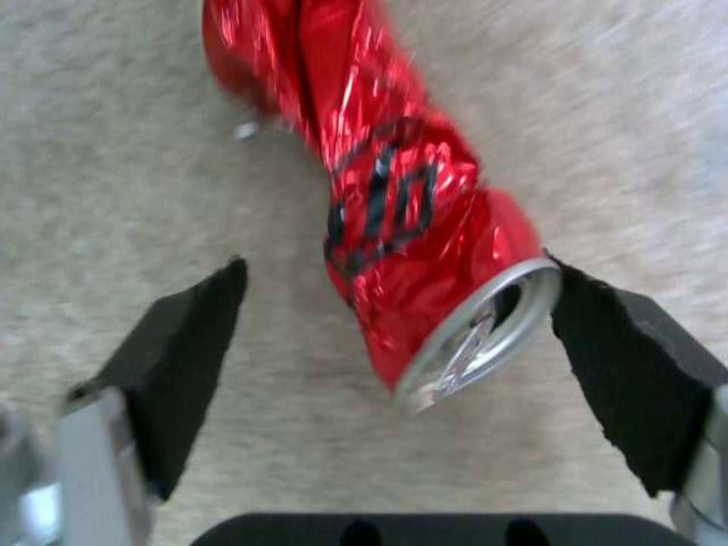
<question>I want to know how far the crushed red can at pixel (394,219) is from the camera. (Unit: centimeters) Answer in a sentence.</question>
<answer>The z-distance from the camera to the crushed red can at pixel (394,219) is 9.7 cm.</answer>
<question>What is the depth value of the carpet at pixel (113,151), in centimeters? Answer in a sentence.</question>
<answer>The distance from the camera to the carpet at pixel (113,151) comes out to 13.4 cm.</answer>
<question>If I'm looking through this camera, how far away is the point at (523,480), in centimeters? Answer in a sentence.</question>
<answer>From where the picture was taken, the point at (523,480) is about 13.2 cm away.</answer>
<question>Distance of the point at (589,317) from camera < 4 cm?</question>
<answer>No.</answer>
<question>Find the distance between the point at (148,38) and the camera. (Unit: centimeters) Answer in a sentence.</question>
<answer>The point at (148,38) appears at a camera distance of 14.1 cm.</answer>
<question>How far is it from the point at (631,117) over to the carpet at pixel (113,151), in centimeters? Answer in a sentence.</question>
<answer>The estimated distance from the carpet at pixel (113,151) to the point at (631,117) is 20.6 cm.</answer>
